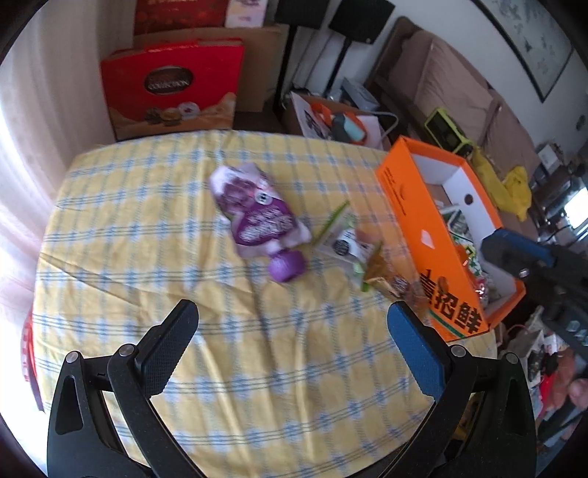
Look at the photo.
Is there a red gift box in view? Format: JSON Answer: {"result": true}
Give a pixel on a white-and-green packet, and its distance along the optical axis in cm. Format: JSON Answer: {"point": [342, 239], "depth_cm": 21}
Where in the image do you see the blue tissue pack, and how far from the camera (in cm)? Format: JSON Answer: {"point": null, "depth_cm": null}
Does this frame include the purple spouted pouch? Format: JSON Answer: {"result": true}
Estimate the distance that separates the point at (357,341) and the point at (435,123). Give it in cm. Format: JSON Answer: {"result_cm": 62}
